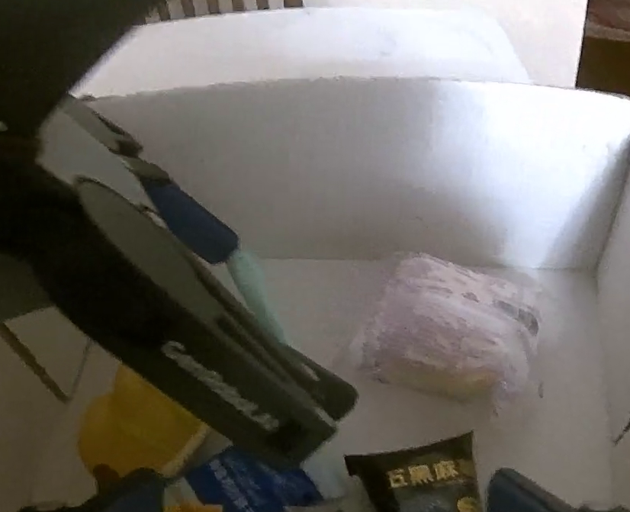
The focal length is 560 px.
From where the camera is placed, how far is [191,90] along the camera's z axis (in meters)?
0.243

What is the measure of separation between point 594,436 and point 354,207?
0.157 m

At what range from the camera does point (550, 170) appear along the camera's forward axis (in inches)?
9.35

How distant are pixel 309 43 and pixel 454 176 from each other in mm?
297

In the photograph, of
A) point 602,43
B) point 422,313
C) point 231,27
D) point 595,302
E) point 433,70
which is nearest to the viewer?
point 422,313

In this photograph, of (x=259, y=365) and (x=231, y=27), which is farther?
(x=231, y=27)

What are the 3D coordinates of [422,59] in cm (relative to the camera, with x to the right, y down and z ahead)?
(8.8, -16.8, 45.3)

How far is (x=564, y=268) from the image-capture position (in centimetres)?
27.7

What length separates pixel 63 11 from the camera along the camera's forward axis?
0.099 m

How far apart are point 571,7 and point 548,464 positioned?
1.191 metres

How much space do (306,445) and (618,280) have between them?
17.2 cm

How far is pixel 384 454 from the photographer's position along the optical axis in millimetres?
209

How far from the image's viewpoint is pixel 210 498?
0.212 meters

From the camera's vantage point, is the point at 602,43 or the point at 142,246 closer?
the point at 142,246

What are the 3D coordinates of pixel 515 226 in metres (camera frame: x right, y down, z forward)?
(0.098, -0.016, 0.265)

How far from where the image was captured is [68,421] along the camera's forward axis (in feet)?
0.846

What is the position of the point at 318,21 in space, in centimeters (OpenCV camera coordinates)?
(0.2, -23.1, 52.2)

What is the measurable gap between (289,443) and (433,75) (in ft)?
1.202

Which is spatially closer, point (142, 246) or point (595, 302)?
point (142, 246)

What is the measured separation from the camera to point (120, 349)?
122mm

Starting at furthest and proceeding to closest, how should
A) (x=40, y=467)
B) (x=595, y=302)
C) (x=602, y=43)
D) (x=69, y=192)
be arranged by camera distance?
1. (x=602, y=43)
2. (x=595, y=302)
3. (x=40, y=467)
4. (x=69, y=192)

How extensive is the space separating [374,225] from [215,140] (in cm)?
8.9

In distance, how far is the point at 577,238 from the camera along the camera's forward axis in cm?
26.1
